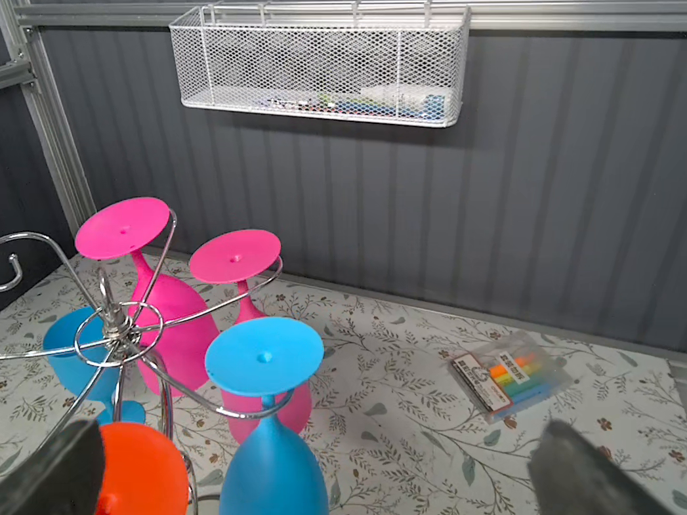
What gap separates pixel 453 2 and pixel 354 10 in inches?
5.09

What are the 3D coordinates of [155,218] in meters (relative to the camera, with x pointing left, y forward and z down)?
(0.162, 0.369, -0.032)

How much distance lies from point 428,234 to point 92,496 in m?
0.698

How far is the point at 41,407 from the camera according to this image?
655 millimetres

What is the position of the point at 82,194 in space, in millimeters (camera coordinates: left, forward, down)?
(599, 969, -136)

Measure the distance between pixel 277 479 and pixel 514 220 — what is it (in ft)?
1.736

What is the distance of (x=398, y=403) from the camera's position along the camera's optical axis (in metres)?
0.650

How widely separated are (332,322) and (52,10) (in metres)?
0.724

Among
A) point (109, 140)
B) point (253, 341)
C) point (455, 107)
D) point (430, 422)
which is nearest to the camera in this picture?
point (253, 341)

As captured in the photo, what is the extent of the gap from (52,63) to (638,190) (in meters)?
1.033

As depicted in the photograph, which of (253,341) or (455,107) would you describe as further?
(455,107)

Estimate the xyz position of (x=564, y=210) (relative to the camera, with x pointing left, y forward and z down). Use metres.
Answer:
(-0.322, 0.662, -0.068)

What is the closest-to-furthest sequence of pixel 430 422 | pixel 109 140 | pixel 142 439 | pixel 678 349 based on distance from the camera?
1. pixel 142 439
2. pixel 430 422
3. pixel 678 349
4. pixel 109 140

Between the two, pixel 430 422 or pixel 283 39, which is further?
pixel 430 422

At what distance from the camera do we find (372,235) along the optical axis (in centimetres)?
79.6

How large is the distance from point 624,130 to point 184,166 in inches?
28.86

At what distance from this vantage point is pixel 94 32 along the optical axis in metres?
0.740

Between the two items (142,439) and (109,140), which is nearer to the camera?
(142,439)

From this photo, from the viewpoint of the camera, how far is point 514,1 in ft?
1.709

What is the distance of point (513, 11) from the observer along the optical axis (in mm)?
520

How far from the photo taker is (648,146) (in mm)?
581

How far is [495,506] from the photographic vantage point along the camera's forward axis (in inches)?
21.45

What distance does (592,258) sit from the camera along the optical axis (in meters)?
0.693
